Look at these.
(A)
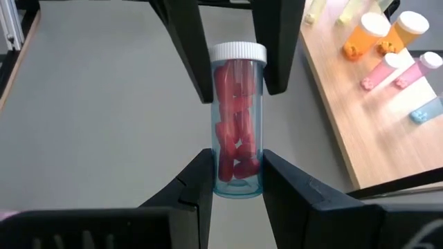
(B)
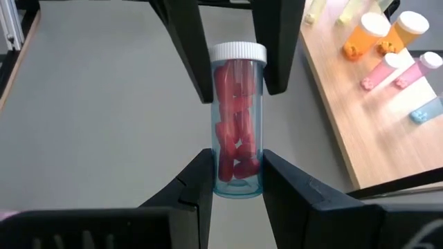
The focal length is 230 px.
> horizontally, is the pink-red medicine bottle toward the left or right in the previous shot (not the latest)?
right
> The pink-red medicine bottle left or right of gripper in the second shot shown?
right
